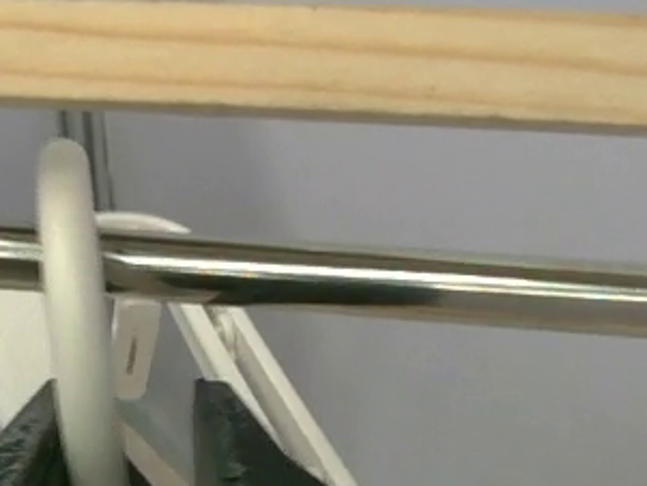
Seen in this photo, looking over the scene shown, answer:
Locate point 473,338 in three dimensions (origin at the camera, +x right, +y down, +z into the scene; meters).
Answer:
(0.086, 0.057, 0.573)

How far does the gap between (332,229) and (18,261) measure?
0.50 metres

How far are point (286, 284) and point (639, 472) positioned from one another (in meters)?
0.44

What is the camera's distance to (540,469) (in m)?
0.57

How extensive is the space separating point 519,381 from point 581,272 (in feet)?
1.45

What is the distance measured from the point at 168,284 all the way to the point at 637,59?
0.06 m

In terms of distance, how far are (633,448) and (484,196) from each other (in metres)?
0.15

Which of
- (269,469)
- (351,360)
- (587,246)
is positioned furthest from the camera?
(351,360)

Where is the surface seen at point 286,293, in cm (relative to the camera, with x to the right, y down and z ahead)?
(-0.5, 0.7, 12.6)

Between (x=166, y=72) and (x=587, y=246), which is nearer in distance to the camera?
(x=166, y=72)

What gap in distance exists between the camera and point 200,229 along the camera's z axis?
0.74 metres

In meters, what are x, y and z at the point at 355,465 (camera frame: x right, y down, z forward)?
(0.021, 0.166, 0.700)

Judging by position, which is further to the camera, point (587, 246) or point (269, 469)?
point (587, 246)

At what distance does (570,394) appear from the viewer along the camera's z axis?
21.08 inches

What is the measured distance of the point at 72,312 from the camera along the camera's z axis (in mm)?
117

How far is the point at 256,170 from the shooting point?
66.2 cm

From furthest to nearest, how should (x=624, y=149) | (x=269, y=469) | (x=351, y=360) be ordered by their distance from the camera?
(x=351, y=360)
(x=624, y=149)
(x=269, y=469)

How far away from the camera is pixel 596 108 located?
10.8 cm

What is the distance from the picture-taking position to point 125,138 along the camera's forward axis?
2.536ft

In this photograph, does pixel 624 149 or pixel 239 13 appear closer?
pixel 239 13

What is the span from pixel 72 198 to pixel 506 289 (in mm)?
58

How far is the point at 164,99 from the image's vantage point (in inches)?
4.22

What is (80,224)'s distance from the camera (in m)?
0.12
